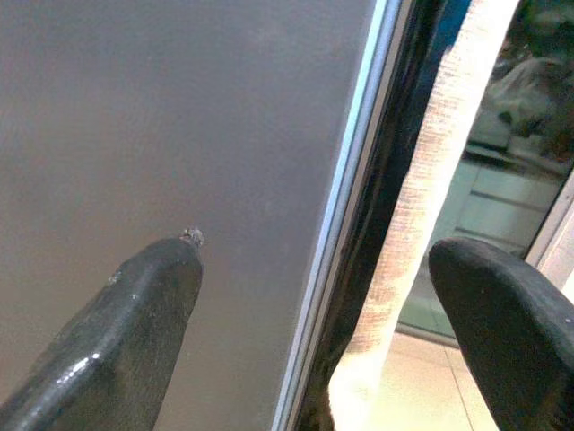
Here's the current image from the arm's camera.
[request] From where this photo was taken, how far away is the spot at column 500, row 278 (cm)? Number only.
[reply] 7.4
[request] Tell me how far it is between the spot at column 452, row 293 and the spot at column 446, row 276. Answer in cm. Number only.
[reply] 0.5
[request] Need the closer of the spot at column 169, row 246 and the spot at column 145, row 303 to the camera.
[reply] spot at column 145, row 303
[request] In this picture, how far from the camera is the spot at column 452, row 293 (cm)? Number only.
[reply] 9.1
[request] What's the z-distance of the spot at column 136, row 291 from the camera (cm)? Number only.
[reply] 6.6
[request] what's the real distance the spot at column 169, row 246 to the spot at column 552, row 263
Answer in cm. Number only.
[reply] 114.7
